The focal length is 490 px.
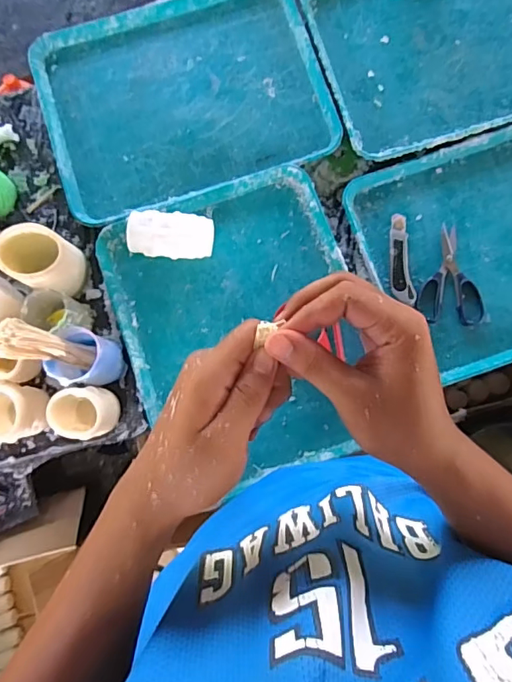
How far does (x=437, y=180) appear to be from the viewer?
751 millimetres

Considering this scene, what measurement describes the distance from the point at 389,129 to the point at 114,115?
44.3 cm

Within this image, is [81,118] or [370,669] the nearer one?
[370,669]

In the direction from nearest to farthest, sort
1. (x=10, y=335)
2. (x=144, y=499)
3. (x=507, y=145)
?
1. (x=144, y=499)
2. (x=10, y=335)
3. (x=507, y=145)

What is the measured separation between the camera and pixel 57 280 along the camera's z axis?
27.00 inches

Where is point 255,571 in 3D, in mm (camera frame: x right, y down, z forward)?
(1, 156, 347)

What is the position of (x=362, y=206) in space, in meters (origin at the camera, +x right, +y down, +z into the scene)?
(0.168, -0.213, 0.755)

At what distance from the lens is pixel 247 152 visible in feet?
2.542

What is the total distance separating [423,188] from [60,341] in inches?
22.68

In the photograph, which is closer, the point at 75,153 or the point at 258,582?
the point at 258,582

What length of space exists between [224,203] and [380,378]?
0.543 metres

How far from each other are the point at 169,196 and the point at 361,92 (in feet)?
1.160

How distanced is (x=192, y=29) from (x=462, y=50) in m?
0.451

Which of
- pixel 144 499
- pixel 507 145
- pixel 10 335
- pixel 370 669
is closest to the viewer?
pixel 370 669

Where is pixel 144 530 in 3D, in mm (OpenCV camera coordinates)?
(-66, 114, 309)

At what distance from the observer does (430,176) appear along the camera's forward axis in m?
0.752

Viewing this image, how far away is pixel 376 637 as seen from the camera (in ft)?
0.952

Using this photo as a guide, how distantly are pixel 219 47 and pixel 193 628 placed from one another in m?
0.818

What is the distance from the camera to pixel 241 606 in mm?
319

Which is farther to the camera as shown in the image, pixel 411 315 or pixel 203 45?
pixel 203 45

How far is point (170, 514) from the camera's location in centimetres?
30.6

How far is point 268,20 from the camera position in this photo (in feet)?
2.608

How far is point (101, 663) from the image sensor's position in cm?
32.2
